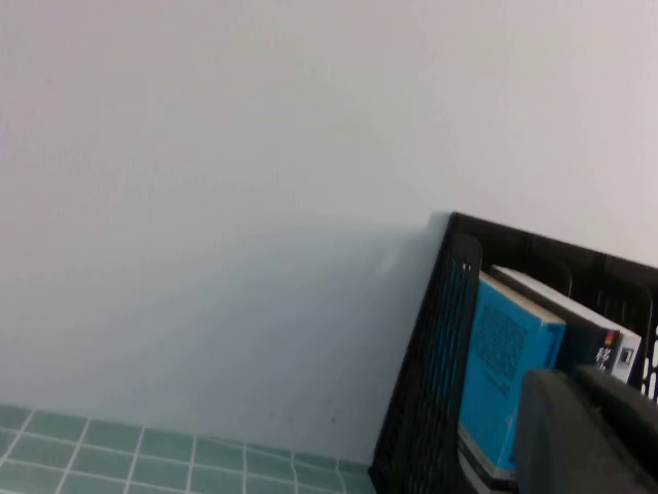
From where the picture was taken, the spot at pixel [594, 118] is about 63 centimetres away.
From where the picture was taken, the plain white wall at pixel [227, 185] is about 59 centimetres away.
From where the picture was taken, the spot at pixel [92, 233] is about 58 centimetres away.
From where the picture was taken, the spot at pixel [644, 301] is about 60 centimetres away.
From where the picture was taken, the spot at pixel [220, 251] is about 60 centimetres away.
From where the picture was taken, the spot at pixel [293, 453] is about 66 centimetres away.
